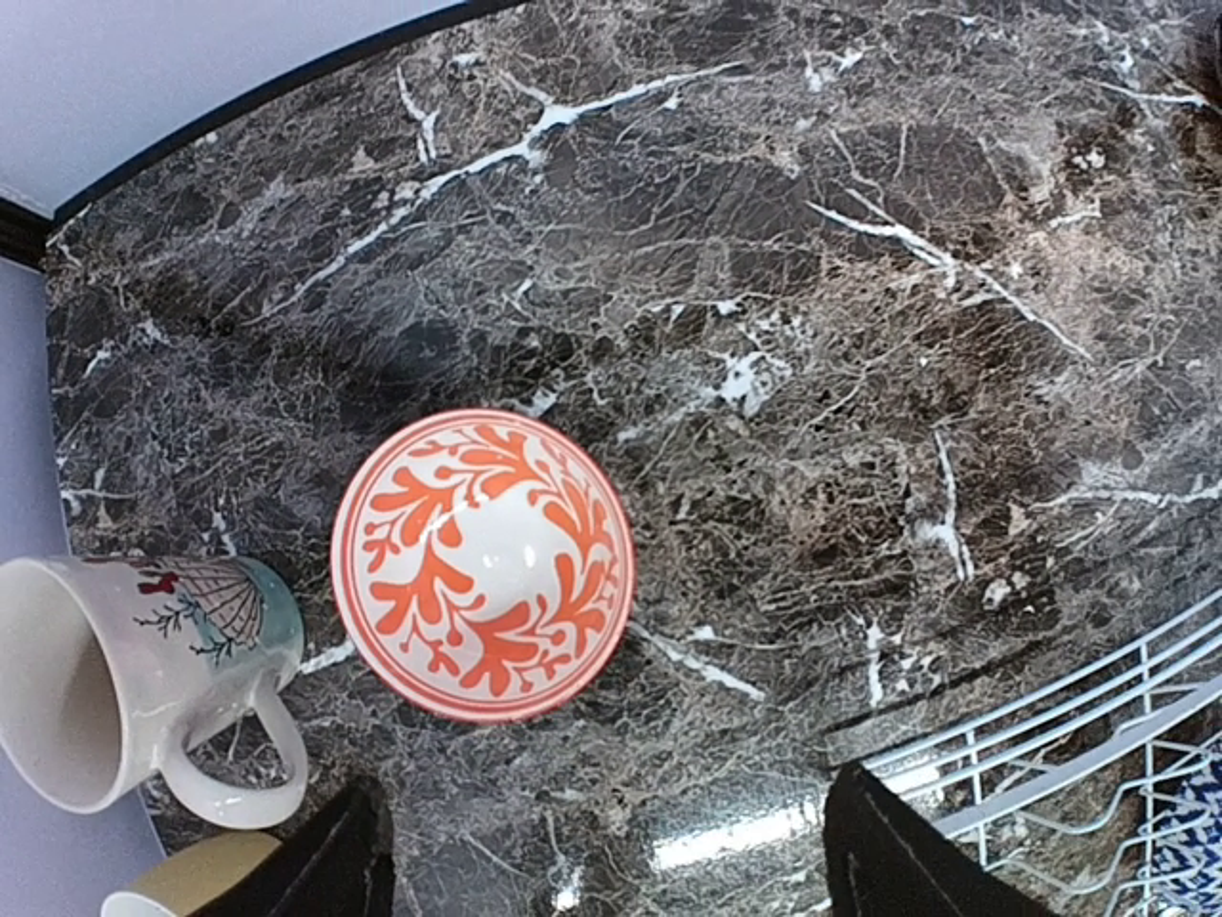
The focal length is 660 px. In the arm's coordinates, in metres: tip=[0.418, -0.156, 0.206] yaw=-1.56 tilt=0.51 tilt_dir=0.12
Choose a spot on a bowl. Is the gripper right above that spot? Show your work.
Bowl: pixel (480, 564)
Going straight down, the gripper lands at: (633, 622)
Offset right in the image ≈ -0.065 m
Offset up in the image ≈ 0.028 m
Image right, in the arm's axes = (cos(yaw), sin(yaw)) = (cos(-1.56), sin(-1.56)) = (0.011, -1.000)
Image up, in the arm's axes = (-sin(yaw), cos(yaw)) = (1.000, 0.011)
Move = offset right × image right + offset up × image up = -0.065 × (0.011, -1.000) + 0.028 × (1.000, 0.011) = (0.027, 0.065) m
Target = tip + move = (0.418, -0.156) + (0.027, 0.065) = (0.445, -0.091) m
Length of the move = √(0.027² + 0.065²) = 0.070 m
Lined up (within 0.02 m)? 0.070 ≥ 0.02, so no
